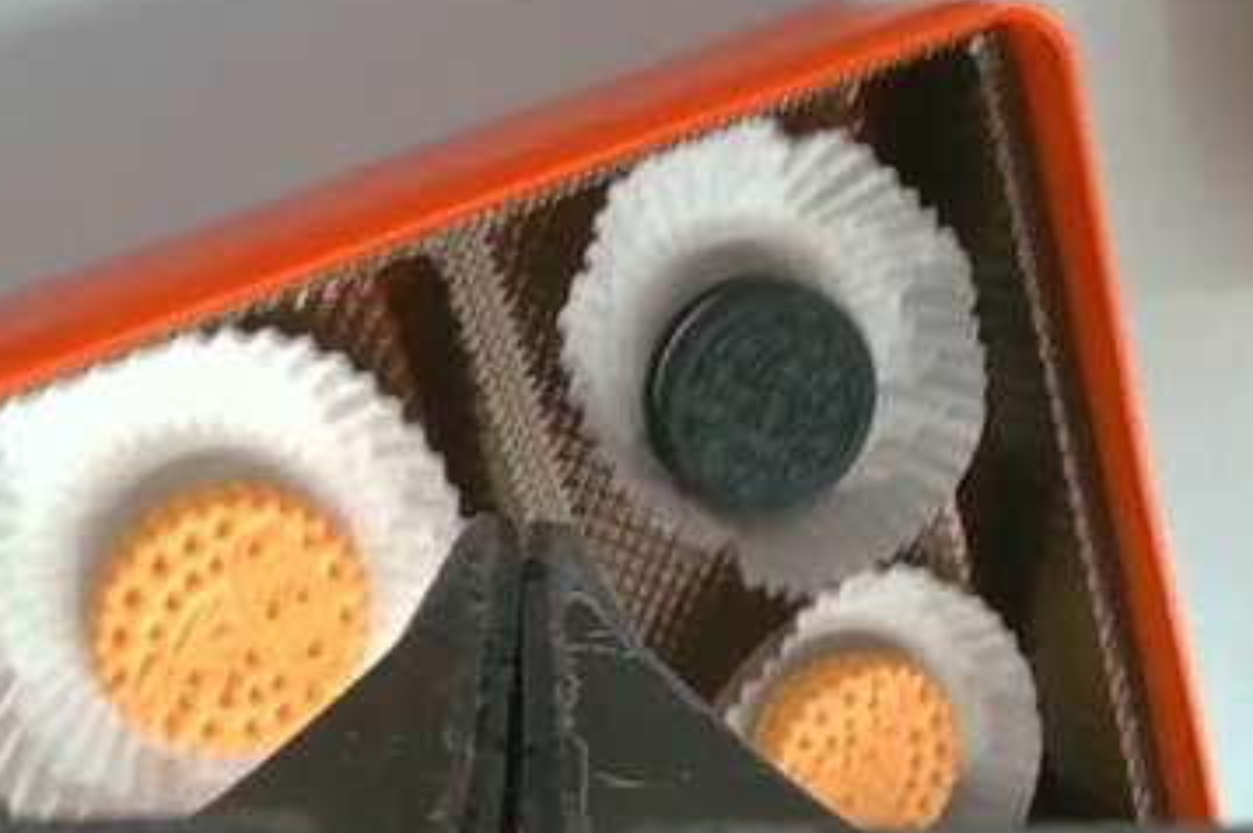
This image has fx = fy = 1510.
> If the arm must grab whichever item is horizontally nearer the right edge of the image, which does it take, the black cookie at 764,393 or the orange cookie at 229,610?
the black cookie
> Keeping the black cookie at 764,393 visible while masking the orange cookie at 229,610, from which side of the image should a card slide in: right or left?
left
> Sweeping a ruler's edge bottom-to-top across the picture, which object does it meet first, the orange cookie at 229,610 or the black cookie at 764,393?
the orange cookie
